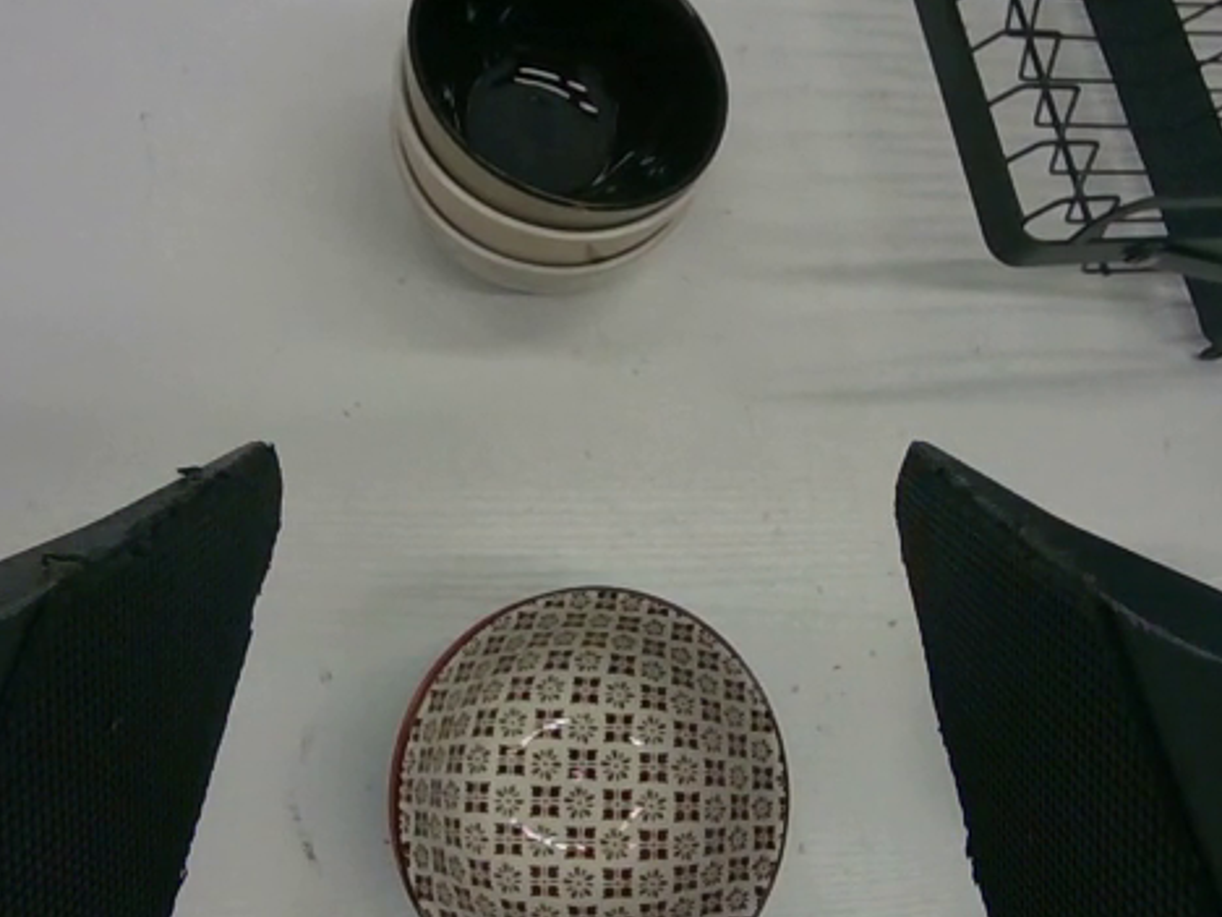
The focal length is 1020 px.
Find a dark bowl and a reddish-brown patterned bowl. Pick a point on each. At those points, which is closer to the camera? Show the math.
Dark bowl: at (567, 79), depth ≈ 38.8 cm
Reddish-brown patterned bowl: at (591, 785), depth ≈ 34.0 cm
Compare the depths: 34.0 < 38.8
Closer to the camera: reddish-brown patterned bowl
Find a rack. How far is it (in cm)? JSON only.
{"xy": [1194, 92], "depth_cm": 49.1}
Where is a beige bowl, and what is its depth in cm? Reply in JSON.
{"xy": [515, 275], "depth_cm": 37.1}
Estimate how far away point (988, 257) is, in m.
0.490
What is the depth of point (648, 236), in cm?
37.1
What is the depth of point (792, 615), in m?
0.402
